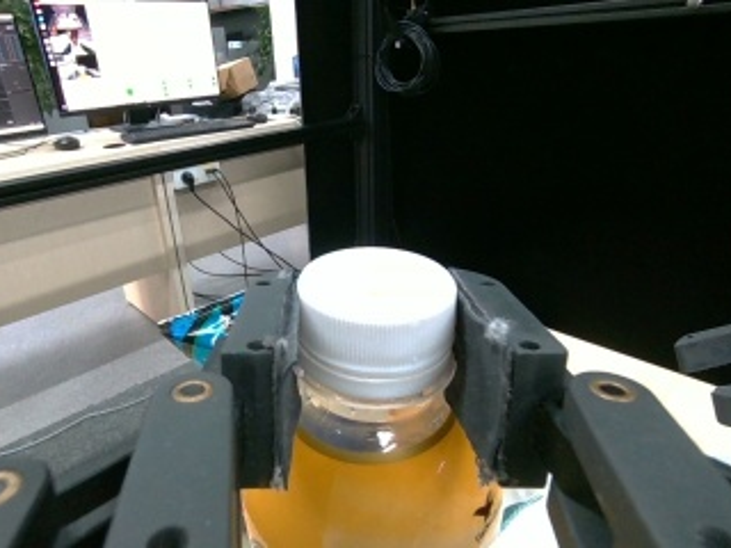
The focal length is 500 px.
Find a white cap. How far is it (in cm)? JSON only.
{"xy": [375, 291], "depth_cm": 8.7}
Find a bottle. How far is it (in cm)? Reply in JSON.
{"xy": [387, 489], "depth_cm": 8.3}
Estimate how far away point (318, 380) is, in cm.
8.6
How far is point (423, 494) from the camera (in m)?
0.084
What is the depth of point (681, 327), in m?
1.097
